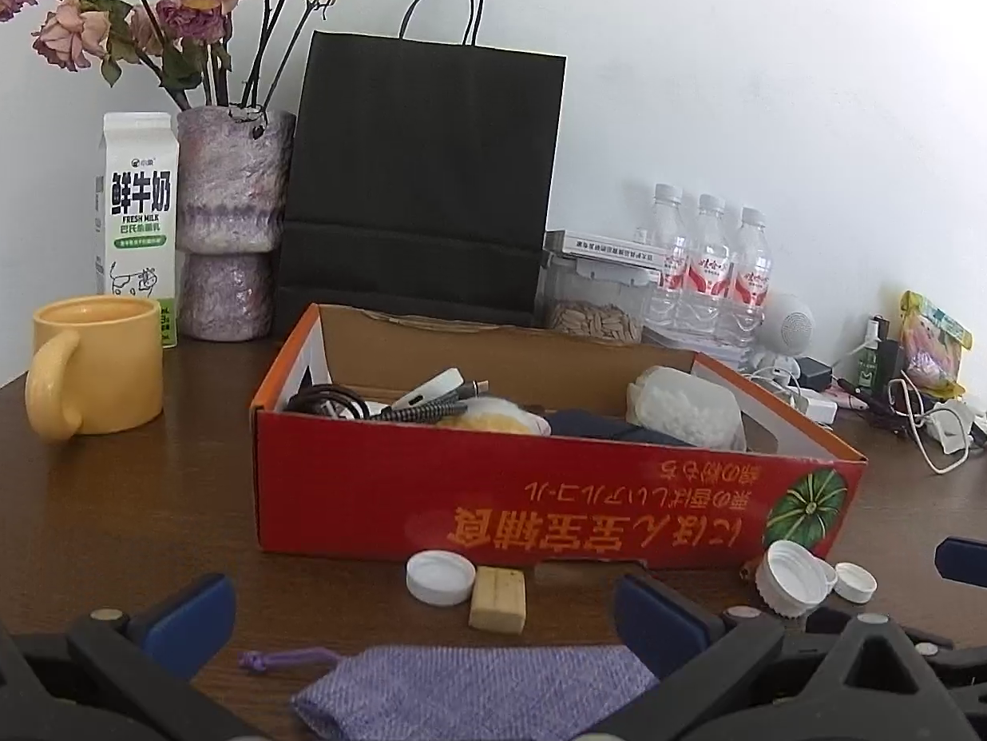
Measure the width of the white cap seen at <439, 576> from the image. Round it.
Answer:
3cm, roughly.
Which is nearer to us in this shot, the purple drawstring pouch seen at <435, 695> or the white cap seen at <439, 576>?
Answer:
It's the purple drawstring pouch.
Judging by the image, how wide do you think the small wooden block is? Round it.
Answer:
Around 2cm, I'd say.
